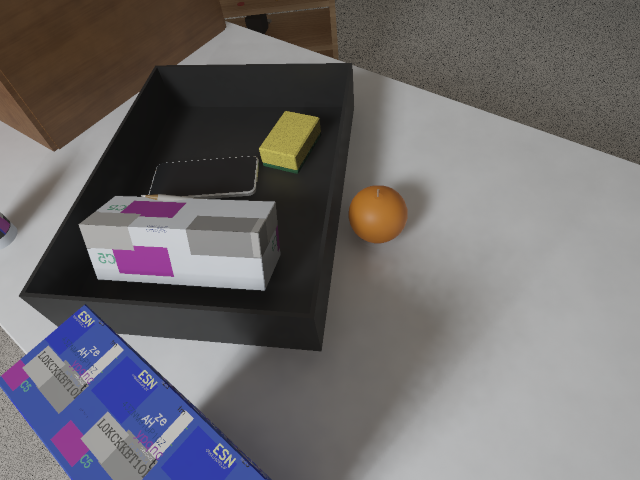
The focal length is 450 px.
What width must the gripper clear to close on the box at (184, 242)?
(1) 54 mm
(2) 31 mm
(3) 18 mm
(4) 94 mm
4
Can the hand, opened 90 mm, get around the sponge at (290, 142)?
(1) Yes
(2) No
1
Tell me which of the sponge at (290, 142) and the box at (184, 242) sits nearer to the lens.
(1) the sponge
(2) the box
2
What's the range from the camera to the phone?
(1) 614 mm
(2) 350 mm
1
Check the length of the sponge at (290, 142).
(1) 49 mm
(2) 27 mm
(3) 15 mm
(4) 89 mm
4
